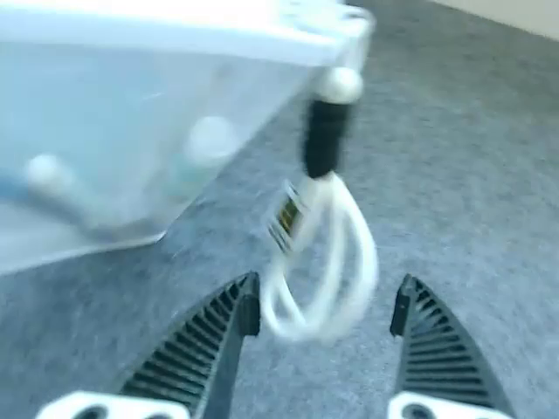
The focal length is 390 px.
| farthest of the spot at (x=105, y=353) and the spot at (x=481, y=121) | the spot at (x=481, y=121) |
| the spot at (x=262, y=263) distance from lens | 11.2 in |
| the spot at (x=247, y=227) distance to camera | 11.6 in |
| the spot at (x=420, y=388) depth | 3.2 in |
| the spot at (x=382, y=312) depth | 10.7 in |
